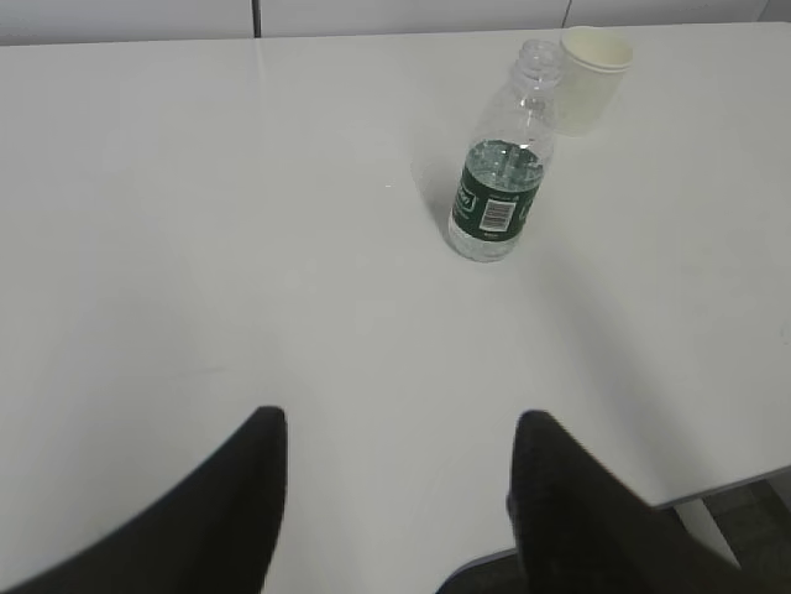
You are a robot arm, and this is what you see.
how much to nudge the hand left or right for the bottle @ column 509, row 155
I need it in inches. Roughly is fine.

right: 3 in

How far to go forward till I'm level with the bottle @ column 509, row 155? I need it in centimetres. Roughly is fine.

about 29 cm

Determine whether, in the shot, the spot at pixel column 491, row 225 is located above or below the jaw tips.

above

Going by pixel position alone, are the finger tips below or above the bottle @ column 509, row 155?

below

